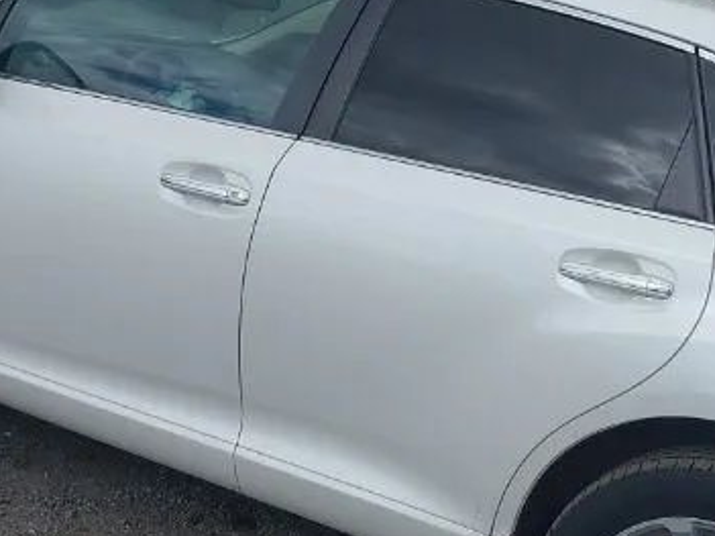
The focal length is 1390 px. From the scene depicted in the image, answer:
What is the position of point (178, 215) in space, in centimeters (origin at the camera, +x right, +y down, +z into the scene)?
(-45, -13, 354)

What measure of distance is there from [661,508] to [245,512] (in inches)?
64.2

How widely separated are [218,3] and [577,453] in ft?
5.27

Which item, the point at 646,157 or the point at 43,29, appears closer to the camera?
the point at 646,157

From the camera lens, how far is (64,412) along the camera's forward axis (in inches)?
152

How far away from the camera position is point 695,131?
3107 mm

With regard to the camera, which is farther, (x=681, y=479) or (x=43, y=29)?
(x=43, y=29)

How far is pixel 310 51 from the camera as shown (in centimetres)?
360

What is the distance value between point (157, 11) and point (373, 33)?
695mm

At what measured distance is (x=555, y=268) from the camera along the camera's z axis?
120 inches

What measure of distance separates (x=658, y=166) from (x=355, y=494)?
3.51ft

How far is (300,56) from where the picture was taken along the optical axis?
3.62 m

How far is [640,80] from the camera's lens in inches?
127

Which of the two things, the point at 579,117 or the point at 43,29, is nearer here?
the point at 579,117

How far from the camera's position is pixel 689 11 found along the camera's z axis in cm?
332

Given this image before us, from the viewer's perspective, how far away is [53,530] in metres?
3.94

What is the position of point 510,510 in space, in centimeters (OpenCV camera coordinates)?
(35, 56, 316)

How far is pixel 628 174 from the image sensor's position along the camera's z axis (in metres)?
3.12

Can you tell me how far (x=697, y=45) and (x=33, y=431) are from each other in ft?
8.25

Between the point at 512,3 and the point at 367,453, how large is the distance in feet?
3.80

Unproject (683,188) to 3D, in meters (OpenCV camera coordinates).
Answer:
(0.73, -0.18, 3.06)
